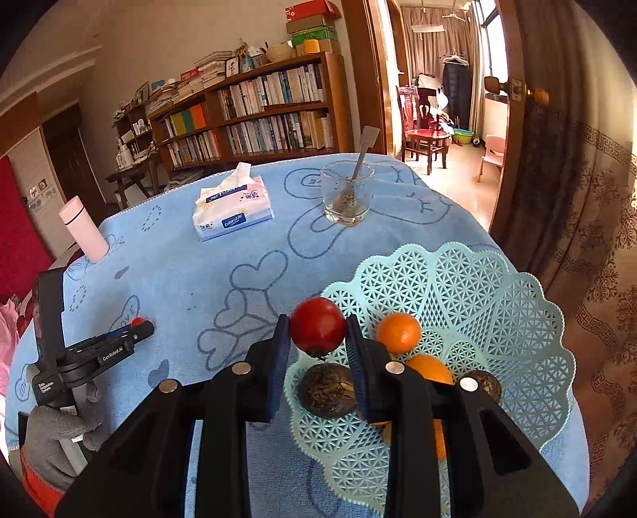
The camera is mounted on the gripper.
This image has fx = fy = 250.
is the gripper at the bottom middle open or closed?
partly open
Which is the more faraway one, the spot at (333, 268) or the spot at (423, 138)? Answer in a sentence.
Of the spot at (333, 268) and the spot at (423, 138), the more distant from the viewpoint is the spot at (423, 138).
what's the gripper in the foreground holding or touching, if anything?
it looks to have a round red tomato between its jaws.
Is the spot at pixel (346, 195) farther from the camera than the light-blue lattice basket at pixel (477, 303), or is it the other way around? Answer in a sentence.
Between the spot at pixel (346, 195) and the light-blue lattice basket at pixel (477, 303), the one lying at greater depth is the spot at pixel (346, 195).
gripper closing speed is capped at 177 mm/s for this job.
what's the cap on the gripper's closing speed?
the closing speed is capped at 177 mm/s.
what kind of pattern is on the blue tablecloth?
hearts and looping outlines
